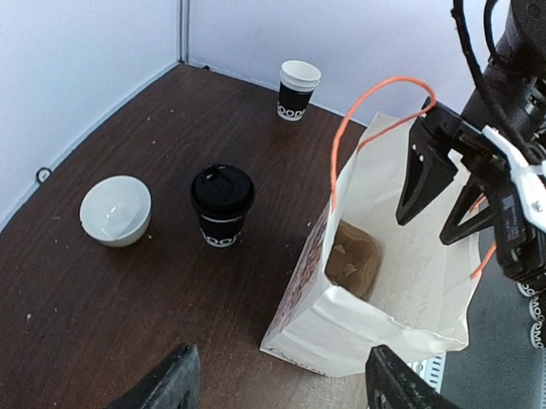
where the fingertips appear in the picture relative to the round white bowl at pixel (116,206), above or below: Below.
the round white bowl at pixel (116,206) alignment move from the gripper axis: Left: 27.6 cm, then down: 7.8 cm.
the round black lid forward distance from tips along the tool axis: 28.1 cm.
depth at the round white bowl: 42.2 cm.
